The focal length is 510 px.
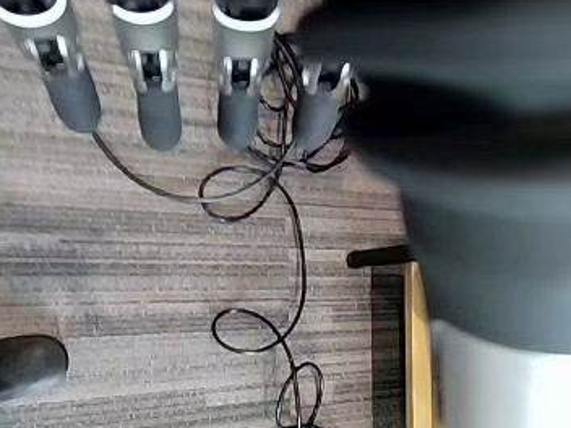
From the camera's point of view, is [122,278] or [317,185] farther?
[317,185]

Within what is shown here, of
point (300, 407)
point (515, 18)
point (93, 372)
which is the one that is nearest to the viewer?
point (515, 18)

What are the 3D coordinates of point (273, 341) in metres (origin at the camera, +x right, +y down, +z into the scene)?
(-0.016, 0.171, 0.662)

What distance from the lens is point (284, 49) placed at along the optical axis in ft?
2.393

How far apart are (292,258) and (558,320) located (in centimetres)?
62.5

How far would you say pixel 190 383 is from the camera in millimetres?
599

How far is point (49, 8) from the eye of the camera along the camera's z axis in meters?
0.110

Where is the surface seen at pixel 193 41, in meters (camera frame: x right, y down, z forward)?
(-0.118, -0.212, 0.671)

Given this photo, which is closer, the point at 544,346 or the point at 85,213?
the point at 544,346

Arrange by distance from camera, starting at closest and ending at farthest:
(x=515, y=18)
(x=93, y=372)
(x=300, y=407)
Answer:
(x=515, y=18) < (x=93, y=372) < (x=300, y=407)

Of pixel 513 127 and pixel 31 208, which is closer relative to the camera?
pixel 513 127

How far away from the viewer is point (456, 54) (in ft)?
0.226

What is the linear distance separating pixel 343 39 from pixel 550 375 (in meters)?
0.059

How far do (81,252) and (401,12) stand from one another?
559 millimetres

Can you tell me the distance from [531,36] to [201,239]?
23.20 inches

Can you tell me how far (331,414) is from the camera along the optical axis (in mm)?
694

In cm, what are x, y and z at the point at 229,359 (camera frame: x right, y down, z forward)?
(-7.2, 18.8, 62.9)

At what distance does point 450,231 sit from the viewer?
0.075m

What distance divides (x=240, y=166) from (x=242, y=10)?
54.8cm

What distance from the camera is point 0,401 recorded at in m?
0.493

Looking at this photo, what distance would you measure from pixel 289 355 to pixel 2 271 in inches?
14.85

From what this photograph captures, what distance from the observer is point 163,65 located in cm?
14.8

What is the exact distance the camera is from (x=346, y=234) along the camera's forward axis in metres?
0.746
